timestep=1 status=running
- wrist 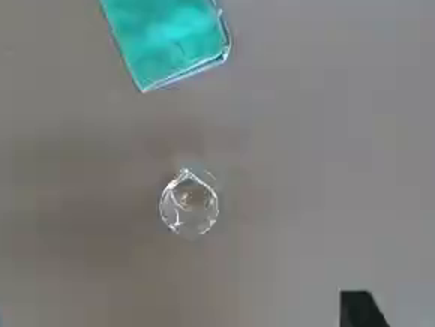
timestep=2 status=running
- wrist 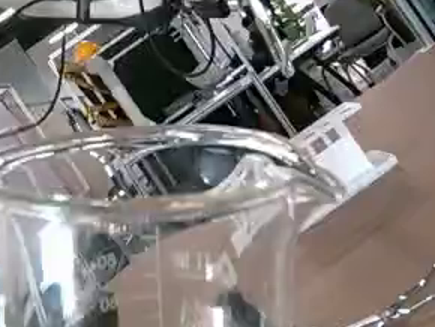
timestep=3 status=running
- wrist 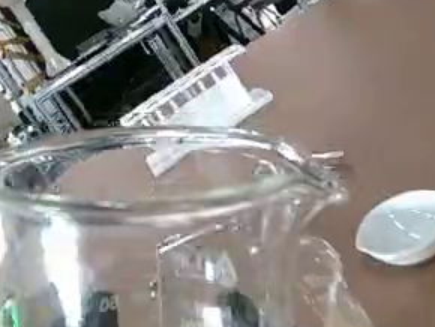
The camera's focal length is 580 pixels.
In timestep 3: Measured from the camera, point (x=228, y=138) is 17.7 cm away.
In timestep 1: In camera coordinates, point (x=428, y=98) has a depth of 62.9 cm.
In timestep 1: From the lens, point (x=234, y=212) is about 66.2 cm away.
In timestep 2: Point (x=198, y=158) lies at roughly 17.3 cm from the camera.
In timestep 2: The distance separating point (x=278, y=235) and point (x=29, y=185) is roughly 6.7 cm.
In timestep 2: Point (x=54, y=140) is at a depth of 16.5 cm.
